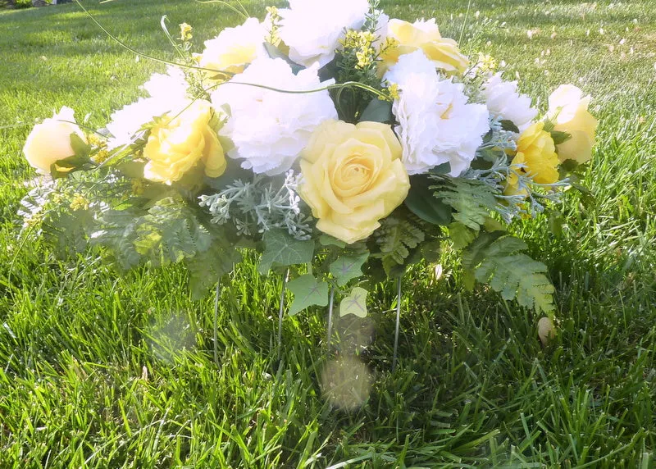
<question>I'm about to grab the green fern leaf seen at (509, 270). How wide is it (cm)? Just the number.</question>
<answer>4.9</answer>
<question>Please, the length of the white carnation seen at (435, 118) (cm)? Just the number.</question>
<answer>11.1</answer>
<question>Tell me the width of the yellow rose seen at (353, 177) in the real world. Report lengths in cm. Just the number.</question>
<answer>10.0</answer>
